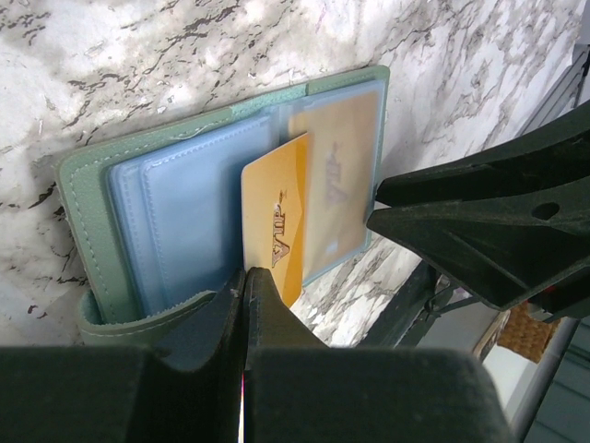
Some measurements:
<question>Estimate, in the real 3D scene, the distance from pixel (563, 120) to pixel (531, 291). Measure in inches. Round it. Answer in a sentence.</question>
<answer>The distance separating pixel (563, 120) and pixel (531, 291) is roughly 3 inches.</answer>
<question>Calculate the distance from pixel (100, 220) to pixel (328, 99). Measure in inches. Round it. Answer in a sentence.</question>
<answer>A string stretched from pixel (100, 220) to pixel (328, 99) would measure 4 inches.</answer>
<question>How far into the scene is pixel (328, 99), counting from the camera, in inches? Round it. Answer in a sentence.</question>
<answer>In this image, the depth of pixel (328, 99) is roughly 7 inches.</answer>
<question>Estimate the distance from the camera to pixel (563, 120). Measure in inches. Round it. Answer in a sentence.</question>
<answer>Measured from the camera, pixel (563, 120) is 7 inches away.</answer>
